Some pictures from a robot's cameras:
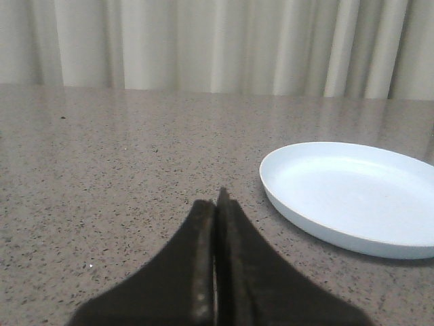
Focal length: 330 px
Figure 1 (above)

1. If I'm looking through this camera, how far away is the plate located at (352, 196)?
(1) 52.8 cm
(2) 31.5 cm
2
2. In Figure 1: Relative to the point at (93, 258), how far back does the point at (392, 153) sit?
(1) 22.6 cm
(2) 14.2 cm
2
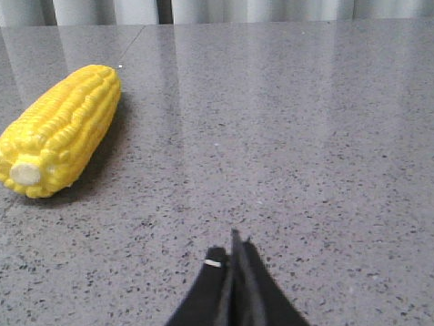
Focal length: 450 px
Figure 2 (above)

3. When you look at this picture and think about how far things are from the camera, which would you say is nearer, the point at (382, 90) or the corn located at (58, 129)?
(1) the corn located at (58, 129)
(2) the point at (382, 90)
1
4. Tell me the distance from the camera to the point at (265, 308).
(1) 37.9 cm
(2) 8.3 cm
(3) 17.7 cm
2
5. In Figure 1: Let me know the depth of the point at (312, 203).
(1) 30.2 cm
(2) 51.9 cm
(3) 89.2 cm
1
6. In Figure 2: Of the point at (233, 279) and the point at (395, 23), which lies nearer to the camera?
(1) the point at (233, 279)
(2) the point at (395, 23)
1
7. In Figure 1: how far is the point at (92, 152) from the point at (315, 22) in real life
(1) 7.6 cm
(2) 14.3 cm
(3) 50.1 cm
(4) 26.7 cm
3
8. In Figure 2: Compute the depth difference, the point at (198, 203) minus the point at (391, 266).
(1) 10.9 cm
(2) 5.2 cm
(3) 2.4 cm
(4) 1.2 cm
2
